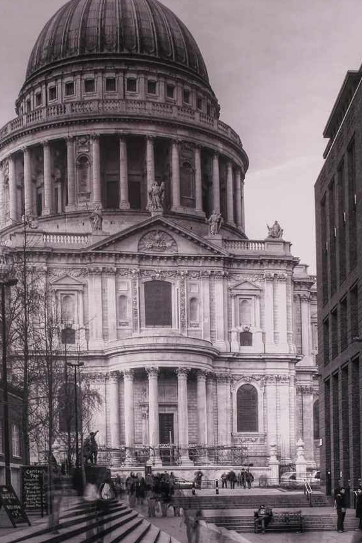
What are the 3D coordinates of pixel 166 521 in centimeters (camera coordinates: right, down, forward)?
(-63, 1088, 4082)

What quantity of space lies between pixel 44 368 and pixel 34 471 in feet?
87.8

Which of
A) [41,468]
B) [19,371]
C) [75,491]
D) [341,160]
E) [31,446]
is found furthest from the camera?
[31,446]

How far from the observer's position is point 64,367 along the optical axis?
242 feet

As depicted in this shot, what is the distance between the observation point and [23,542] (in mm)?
16529

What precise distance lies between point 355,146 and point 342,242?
6.33 metres

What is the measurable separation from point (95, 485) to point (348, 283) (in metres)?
16.5

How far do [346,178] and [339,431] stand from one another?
13754mm

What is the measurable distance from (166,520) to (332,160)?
74.8 ft

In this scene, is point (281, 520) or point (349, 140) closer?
point (281, 520)

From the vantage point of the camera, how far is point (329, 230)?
2168 inches

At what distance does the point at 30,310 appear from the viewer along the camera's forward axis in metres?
45.2

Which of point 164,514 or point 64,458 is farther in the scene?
point 64,458

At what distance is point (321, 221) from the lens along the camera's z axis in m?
58.3

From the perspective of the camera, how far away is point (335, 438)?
53.0 meters

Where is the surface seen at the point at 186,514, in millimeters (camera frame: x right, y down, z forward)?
(180, 7991, 30875)

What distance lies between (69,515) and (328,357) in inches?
1255

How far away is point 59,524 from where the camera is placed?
2120 centimetres

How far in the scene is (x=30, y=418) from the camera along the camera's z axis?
204 ft

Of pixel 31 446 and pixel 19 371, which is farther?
pixel 31 446

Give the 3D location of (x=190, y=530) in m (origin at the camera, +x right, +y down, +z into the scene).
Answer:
(0.29, 7.99, 28.94)

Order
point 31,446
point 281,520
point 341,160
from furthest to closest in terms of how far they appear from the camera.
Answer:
point 31,446 > point 341,160 > point 281,520

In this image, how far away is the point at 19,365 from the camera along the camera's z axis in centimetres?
5712
